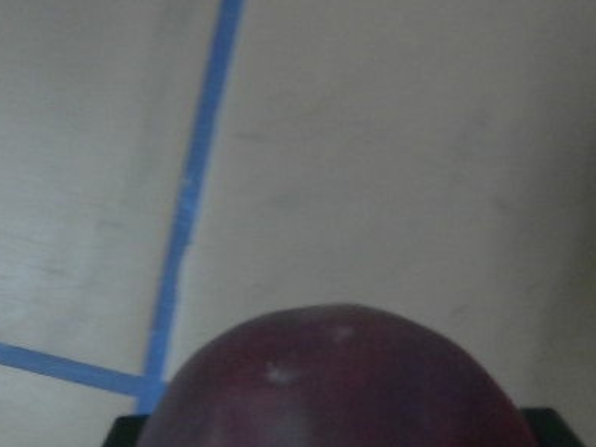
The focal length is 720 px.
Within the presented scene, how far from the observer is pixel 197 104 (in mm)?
304

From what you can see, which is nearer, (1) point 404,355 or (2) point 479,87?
(1) point 404,355

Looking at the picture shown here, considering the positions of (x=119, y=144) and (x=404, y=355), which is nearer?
(x=404, y=355)

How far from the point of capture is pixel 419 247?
0.309m

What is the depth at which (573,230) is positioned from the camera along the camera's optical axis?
11.97 inches

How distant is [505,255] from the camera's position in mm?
307

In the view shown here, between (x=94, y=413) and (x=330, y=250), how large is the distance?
0.430 ft

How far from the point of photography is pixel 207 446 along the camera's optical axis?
12.4 centimetres

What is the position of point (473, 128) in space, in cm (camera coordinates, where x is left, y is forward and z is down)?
(-7.3, 29.9, -4.0)

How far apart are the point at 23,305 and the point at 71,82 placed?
0.103 metres

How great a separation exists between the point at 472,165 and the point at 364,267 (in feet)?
0.206

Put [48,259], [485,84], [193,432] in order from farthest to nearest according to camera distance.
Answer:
[48,259] → [485,84] → [193,432]

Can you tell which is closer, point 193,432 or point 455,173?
point 193,432

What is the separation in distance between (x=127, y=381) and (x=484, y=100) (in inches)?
7.82

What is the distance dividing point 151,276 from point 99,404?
65mm

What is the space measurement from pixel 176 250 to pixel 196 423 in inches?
7.52

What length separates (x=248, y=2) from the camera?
29.6 cm

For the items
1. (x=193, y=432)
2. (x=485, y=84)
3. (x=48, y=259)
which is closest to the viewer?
(x=193, y=432)

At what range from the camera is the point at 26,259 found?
0.319 meters

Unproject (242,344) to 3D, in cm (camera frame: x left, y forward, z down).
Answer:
(1.1, 14.0, 2.3)

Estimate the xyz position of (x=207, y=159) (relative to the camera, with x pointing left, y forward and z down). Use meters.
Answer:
(0.039, 0.308, -0.028)

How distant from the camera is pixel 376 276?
0.312 metres

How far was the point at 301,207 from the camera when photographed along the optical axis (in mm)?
309
